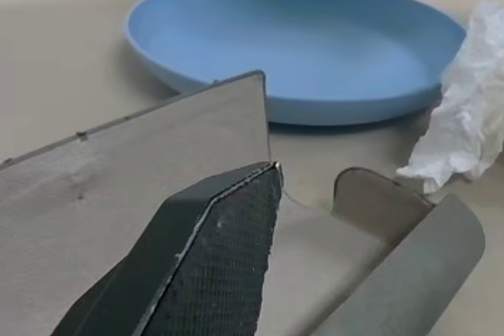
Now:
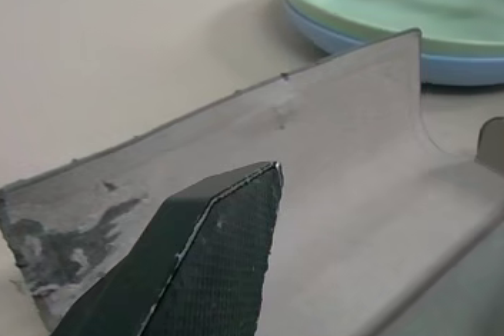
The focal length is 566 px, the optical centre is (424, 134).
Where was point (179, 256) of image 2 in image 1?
on the gripper
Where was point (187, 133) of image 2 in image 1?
out of view
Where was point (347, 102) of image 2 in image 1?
[173, 158]
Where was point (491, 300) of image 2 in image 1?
out of view
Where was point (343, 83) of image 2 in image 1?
[165, 138]
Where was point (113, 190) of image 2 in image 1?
out of view
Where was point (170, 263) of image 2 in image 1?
on the gripper
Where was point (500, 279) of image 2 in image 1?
out of view
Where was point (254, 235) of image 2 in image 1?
on the gripper
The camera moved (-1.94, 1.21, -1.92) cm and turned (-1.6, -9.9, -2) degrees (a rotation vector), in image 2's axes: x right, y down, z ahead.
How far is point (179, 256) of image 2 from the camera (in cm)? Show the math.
Match in image 1: it moves with the camera, so can't triangulate
Estimated depth ≈ 6.5 cm
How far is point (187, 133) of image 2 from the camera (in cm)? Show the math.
Match in image 1: out of view, so can't triangulate
Estimated depth ≈ 15.7 cm
